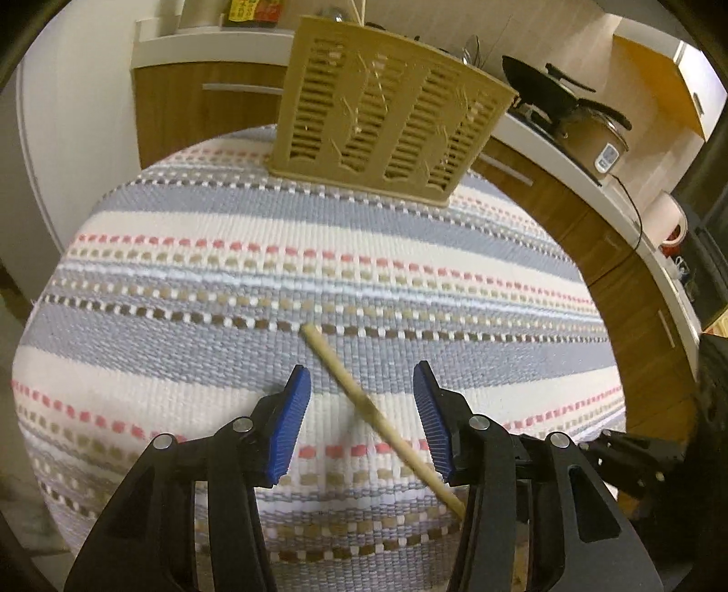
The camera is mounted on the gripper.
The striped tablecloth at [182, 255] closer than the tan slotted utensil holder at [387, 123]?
Yes.
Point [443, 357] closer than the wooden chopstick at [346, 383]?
No.
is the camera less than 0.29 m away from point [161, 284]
Yes.
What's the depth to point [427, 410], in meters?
0.100 m.
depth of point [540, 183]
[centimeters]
46.0 cm.
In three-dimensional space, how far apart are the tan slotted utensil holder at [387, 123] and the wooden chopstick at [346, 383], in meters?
0.191 m.
